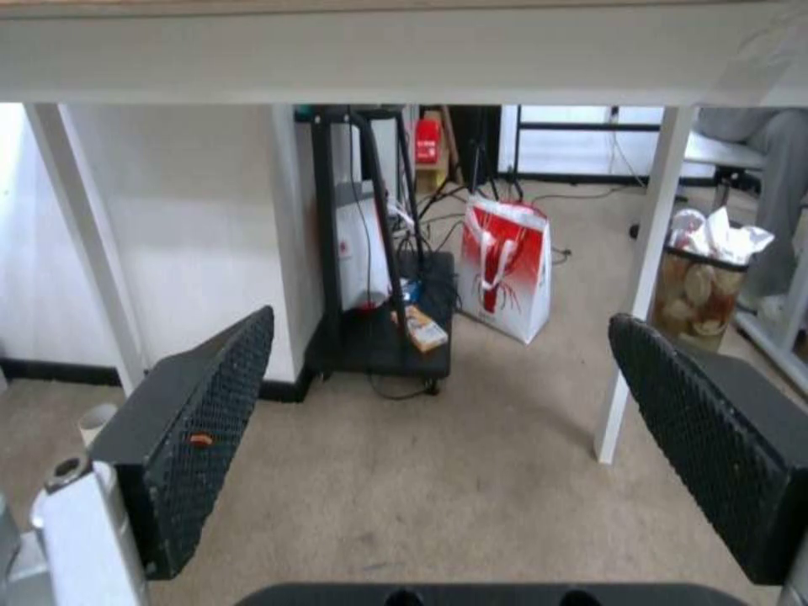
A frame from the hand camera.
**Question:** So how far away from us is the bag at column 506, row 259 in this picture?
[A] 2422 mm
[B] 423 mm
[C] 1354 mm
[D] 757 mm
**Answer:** [C] 1354 mm

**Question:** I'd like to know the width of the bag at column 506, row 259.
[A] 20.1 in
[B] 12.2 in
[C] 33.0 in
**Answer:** [B] 12.2 in

